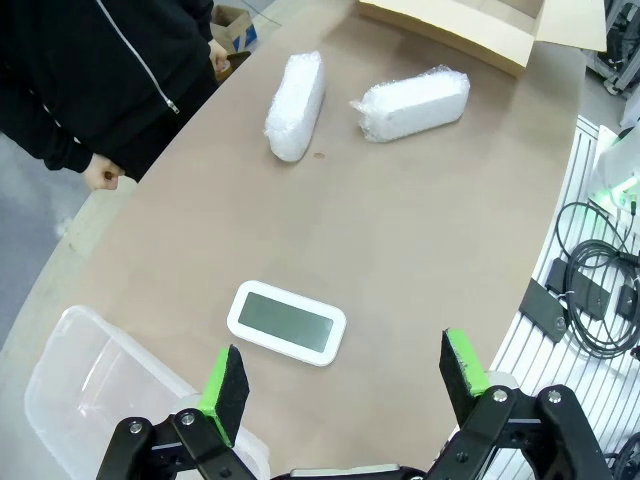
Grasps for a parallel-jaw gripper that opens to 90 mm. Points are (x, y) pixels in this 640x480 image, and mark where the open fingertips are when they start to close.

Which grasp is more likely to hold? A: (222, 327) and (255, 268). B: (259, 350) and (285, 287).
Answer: B

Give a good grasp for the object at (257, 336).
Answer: [[277, 358], [301, 291]]

